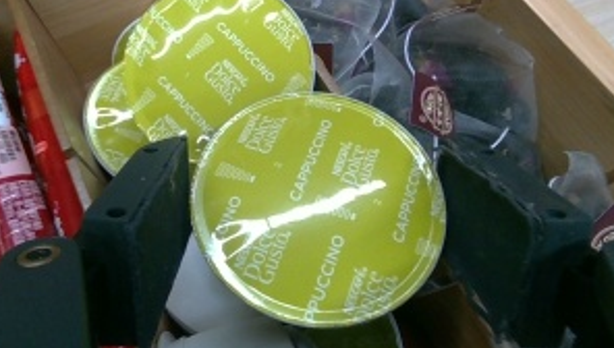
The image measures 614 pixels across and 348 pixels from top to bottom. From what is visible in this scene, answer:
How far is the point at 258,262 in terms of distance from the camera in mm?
76

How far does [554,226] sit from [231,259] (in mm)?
50

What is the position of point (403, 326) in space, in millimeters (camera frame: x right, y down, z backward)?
(25, 41, -125)

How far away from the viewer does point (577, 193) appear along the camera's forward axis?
12.9cm

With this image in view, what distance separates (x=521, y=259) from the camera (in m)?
0.071

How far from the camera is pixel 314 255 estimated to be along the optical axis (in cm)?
7.7

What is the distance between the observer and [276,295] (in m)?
0.074

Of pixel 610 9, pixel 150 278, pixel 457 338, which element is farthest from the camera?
pixel 610 9

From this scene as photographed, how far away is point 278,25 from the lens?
0.124m

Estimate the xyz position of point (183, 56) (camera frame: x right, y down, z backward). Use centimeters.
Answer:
(-3.5, -3.3, -12.2)

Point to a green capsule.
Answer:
[318, 208]

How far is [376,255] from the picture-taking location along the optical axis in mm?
78

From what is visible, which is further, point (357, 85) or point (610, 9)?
point (610, 9)

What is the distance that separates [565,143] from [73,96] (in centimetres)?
16.2

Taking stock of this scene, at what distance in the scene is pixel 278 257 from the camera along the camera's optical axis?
77 mm

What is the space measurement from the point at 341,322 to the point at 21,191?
0.092 metres

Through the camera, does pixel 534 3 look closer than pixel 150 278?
No
